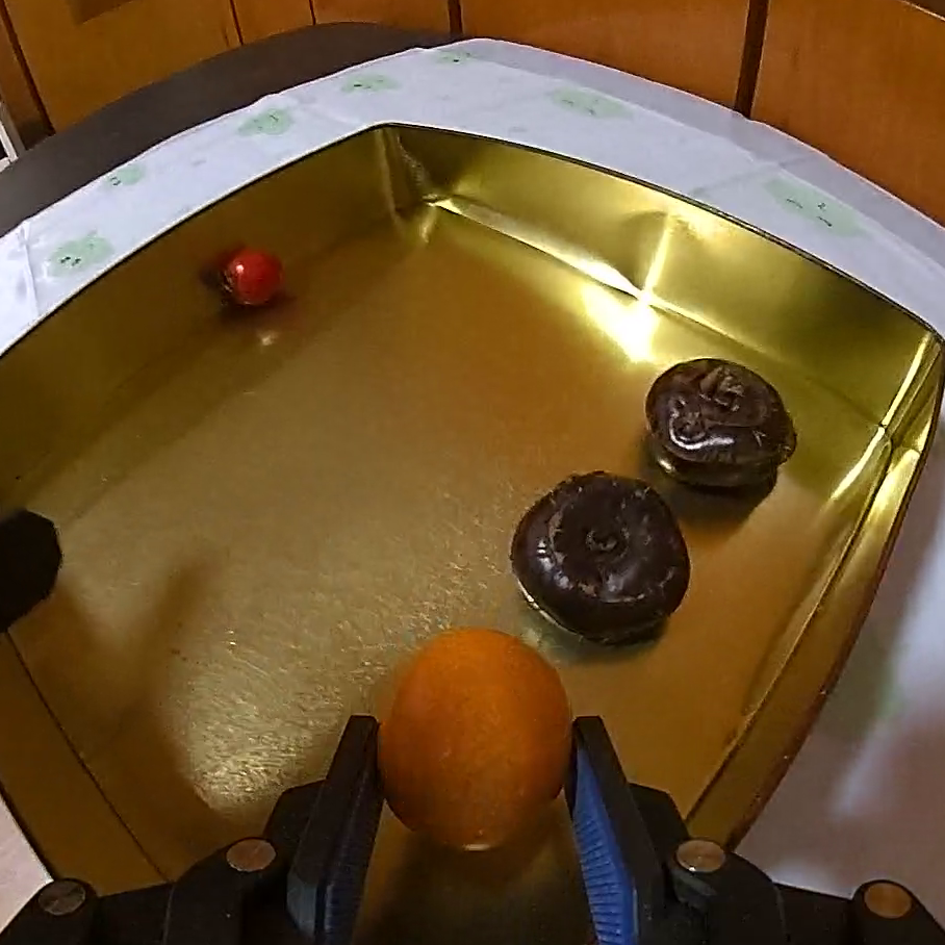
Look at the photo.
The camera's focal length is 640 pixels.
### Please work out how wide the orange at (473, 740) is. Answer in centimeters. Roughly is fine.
~3 cm

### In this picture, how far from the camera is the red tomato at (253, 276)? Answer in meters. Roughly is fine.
~0.24 m

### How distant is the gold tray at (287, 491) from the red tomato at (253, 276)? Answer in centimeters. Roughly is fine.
~11 cm

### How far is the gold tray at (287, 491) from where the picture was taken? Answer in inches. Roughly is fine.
~8 in

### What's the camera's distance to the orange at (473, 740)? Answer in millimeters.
~101 mm

